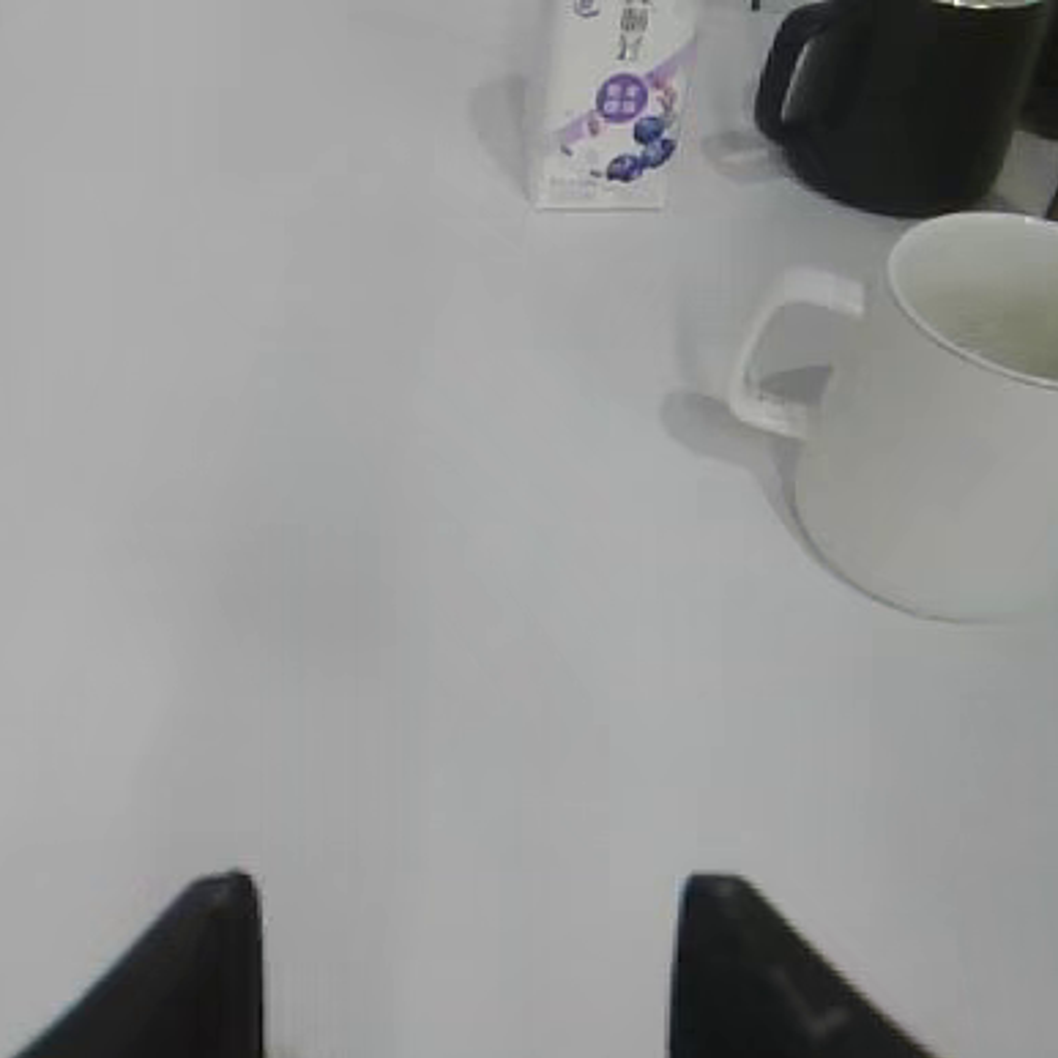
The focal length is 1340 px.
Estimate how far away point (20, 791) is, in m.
0.34
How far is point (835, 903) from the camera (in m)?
0.33
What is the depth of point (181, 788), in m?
0.34
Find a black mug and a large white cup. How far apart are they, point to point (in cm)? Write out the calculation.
Black mug: pixel (892, 121), depth ≈ 52.2 cm
Large white cup: pixel (977, 436), depth ≈ 35.5 cm
Gap across the image ≈ 14.6 cm
Depth gap = 52.2 − 35.5 = 16.7 cm
Straight-line distance = √(gap across the image² + depth gap²) = √(14.6² + 16.7²) = 22.2 cm
